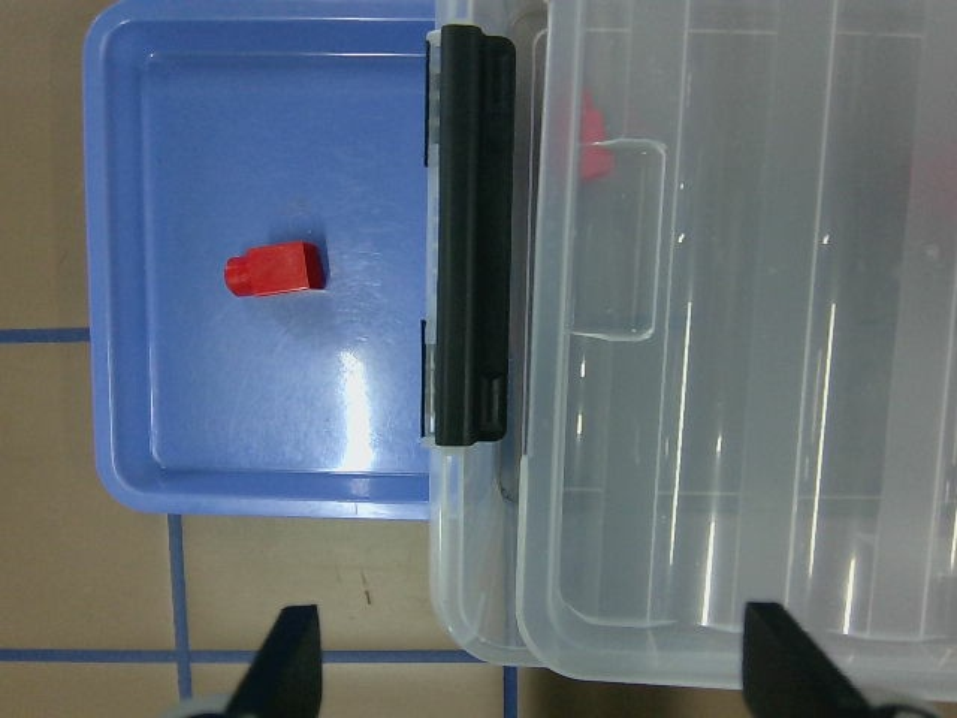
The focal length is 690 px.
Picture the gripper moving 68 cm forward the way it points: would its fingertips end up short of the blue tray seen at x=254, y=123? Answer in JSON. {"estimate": false}
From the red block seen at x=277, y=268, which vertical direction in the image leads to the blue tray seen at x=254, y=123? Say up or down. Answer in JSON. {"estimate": "up"}
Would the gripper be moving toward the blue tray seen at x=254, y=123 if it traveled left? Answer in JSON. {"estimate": true}
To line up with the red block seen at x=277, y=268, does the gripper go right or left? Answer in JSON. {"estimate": "left"}
